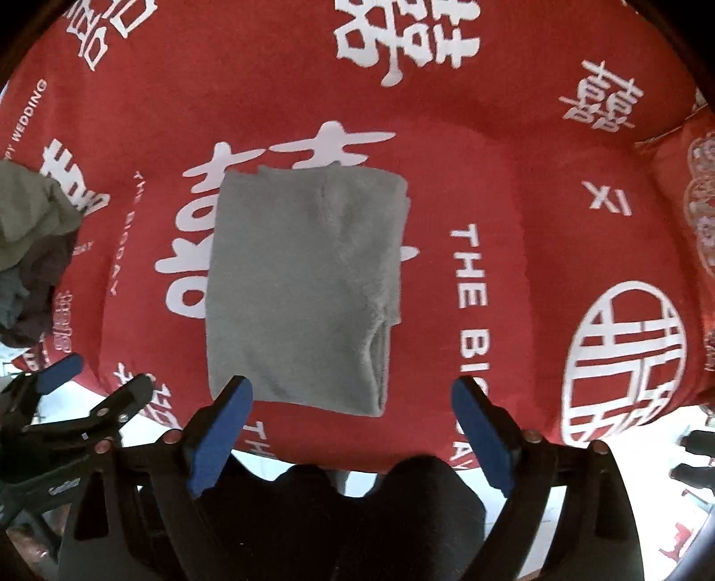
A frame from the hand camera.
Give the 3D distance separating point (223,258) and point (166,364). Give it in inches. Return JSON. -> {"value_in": 8.7}
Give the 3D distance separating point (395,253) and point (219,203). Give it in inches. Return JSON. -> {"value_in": 9.4}
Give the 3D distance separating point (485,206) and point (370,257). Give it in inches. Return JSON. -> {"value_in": 7.5}
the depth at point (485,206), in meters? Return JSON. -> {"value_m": 0.319}
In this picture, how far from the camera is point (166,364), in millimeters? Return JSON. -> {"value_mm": 358}
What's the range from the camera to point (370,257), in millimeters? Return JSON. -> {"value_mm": 262}
